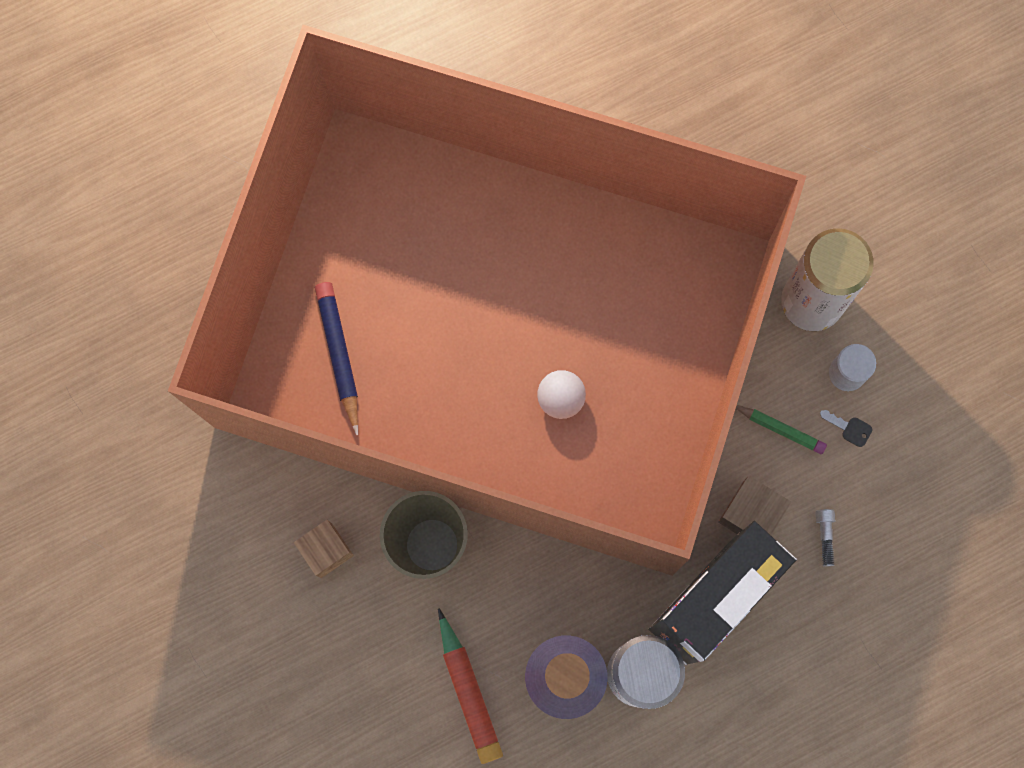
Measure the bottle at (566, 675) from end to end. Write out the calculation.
True size ≈ 5.8 cm
Edges: (566, 636), (566, 718)
Apparent size = 718 − 636 = 82 px
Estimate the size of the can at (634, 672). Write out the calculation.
True size ≈ 5.6 cm
Edges: (607, 672), (684, 672)
Apparent size = 684 − 607 = 77 px
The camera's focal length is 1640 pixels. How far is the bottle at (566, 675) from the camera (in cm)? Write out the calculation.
Distance from the camera = focal length × true size ÷ apparent size = 1640 × 5.8 ÷ 82 = 116.0 cm
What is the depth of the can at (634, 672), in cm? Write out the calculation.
Distance from the camera = focal length × true size ÷ apparent size = 1640 × 5.6 ÷ 77 = 119.3 cm
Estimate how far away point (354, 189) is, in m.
1.403
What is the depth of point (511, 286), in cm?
138.4
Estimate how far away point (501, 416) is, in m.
1.363
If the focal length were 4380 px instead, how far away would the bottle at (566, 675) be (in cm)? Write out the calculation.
Distance from the camera = focal length × true size ÷ apparent size = 4380 × 5.8 ÷ 82 = 309.8 cm
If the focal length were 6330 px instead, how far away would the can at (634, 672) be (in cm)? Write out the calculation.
Distance from the camera = focal length × true size ÷ apparent size = 6330 × 5.6 ÷ 77 = 460.4 cm
